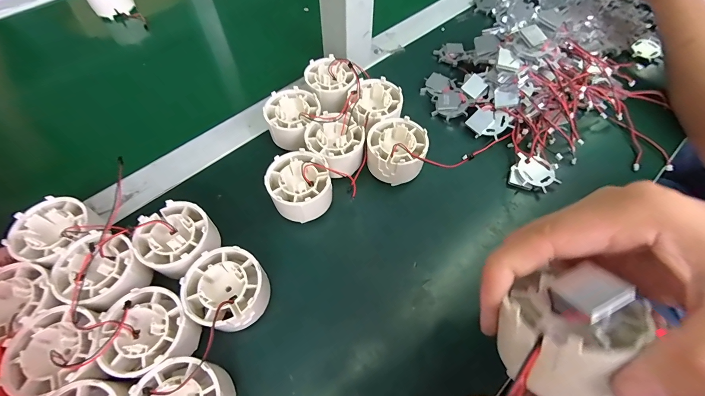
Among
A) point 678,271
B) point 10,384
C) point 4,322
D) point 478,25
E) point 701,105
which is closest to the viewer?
point 678,271

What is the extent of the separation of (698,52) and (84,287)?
575 mm

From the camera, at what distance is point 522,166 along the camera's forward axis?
297 mm

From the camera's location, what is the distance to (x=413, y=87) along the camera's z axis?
370 mm

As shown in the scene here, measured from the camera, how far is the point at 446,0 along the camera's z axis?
0.46m

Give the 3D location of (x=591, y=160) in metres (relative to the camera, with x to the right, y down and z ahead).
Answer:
(0.237, -0.038, 0.322)

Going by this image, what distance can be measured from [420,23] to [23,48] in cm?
79.5

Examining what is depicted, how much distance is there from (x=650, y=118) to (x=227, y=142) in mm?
440

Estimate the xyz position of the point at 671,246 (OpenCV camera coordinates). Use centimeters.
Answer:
(12.0, 1.8, 12.1)

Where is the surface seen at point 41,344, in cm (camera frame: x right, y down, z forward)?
(-19.4, 9.2, 20.2)

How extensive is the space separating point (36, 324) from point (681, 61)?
1.977ft

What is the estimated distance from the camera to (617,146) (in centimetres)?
32.7

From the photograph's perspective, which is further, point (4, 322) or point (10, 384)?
point (4, 322)

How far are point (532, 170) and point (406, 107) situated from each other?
0.474ft

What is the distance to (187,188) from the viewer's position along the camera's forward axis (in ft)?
0.92

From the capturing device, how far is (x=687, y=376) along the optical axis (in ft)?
0.33

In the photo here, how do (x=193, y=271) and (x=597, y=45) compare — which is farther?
(x=597, y=45)

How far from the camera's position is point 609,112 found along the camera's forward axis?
0.34 metres

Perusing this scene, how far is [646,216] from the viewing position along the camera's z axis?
124 mm

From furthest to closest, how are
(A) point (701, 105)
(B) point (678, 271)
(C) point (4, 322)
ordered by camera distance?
(A) point (701, 105)
(C) point (4, 322)
(B) point (678, 271)

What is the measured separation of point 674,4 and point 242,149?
0.48 meters

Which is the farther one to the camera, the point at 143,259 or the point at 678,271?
the point at 143,259

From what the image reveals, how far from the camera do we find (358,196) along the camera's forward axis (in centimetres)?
31.3
